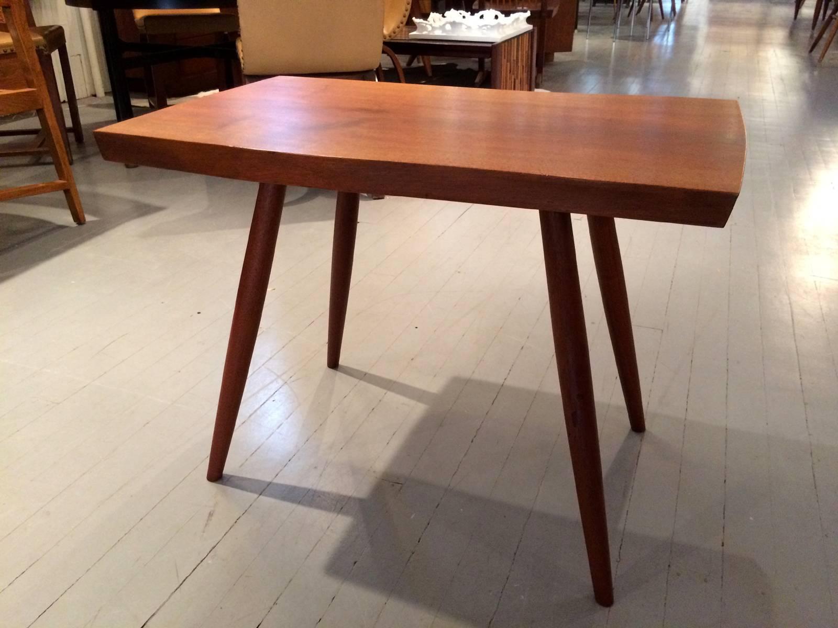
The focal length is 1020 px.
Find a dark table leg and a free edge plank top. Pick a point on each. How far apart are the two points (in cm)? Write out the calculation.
Dark table leg: at (576, 395), depth ≈ 114.5 cm
Free edge plank top: at (459, 167), depth ≈ 109.9 cm
Offset in the image plane ≈ 28.3 cm
Depth offset = 114.5 - 109.9 = 4.6 cm
Straight-line distance = sqrt(offset in the image plane^2 + depth offset^2) = sqrt(28.3^2 + 4.6^2) = 28.7 cm
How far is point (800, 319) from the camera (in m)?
1.515
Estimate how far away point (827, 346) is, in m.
1.462
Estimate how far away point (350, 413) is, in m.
1.369
